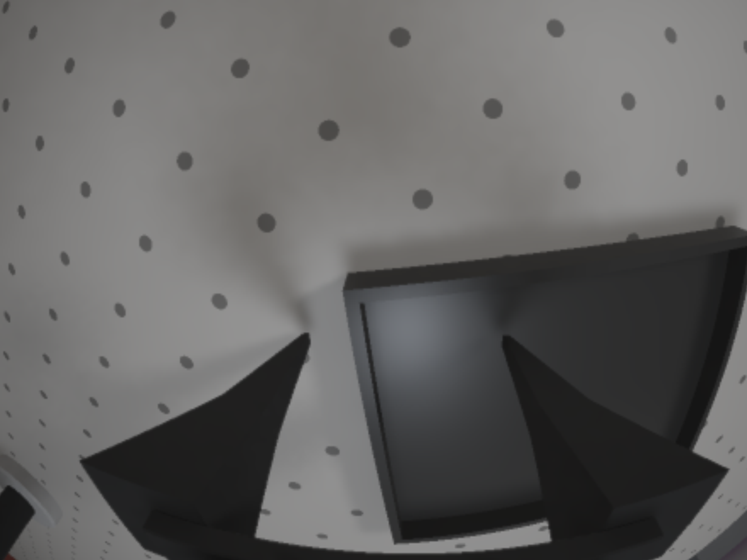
In the photo, the tray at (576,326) is found to the right of the gripper.
Lining my fingers up with the point at (601,170) takes a sideways move of 7.5 cm right.
Compared with the fingertips, the point at (401,126) sits off to the side by 0.2 cm left.
In this camera frame, the fingers aim at the point at (401,126) once they move up.
